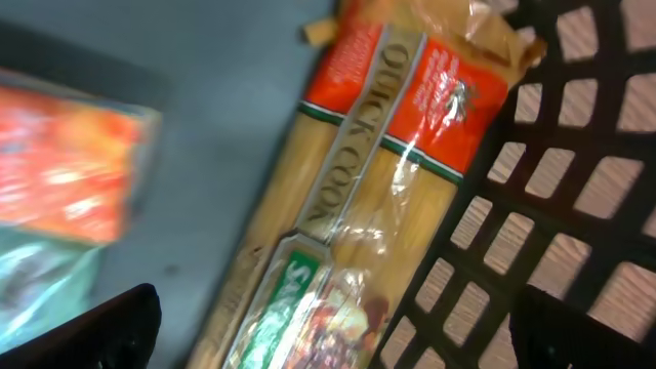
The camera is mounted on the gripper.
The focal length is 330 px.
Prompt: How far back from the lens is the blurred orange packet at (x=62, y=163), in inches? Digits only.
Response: 4.7

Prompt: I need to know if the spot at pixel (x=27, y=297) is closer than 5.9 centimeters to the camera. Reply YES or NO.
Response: NO.

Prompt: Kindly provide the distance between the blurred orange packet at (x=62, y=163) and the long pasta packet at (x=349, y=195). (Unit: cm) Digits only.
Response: 10.8

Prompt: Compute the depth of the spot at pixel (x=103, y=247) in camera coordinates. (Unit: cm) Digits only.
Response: 15.2

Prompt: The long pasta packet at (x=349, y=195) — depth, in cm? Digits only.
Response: 14.0

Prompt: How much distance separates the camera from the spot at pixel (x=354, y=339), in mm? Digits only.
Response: 155

